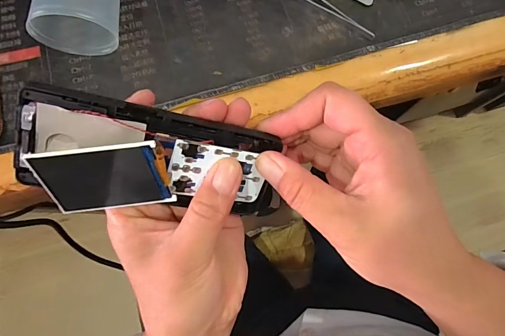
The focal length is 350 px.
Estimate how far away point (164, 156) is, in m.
0.17
